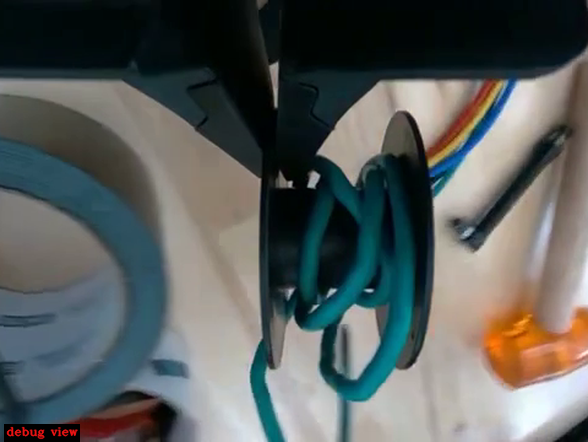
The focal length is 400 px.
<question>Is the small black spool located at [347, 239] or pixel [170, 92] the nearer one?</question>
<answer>pixel [170, 92]</answer>
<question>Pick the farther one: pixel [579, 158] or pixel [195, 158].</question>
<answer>pixel [579, 158]</answer>
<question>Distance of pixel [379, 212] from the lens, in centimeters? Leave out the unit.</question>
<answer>10.2</answer>
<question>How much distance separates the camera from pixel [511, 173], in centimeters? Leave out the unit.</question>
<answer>26.9</answer>
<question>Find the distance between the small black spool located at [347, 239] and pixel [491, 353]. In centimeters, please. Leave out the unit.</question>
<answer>28.4</answer>
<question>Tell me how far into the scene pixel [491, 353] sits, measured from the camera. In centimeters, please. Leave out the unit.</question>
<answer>32.2</answer>
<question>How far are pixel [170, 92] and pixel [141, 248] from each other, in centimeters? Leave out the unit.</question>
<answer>7.4</answer>
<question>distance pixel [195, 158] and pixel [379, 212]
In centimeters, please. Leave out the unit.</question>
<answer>11.9</answer>
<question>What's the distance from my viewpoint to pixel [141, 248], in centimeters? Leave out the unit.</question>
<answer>12.6</answer>
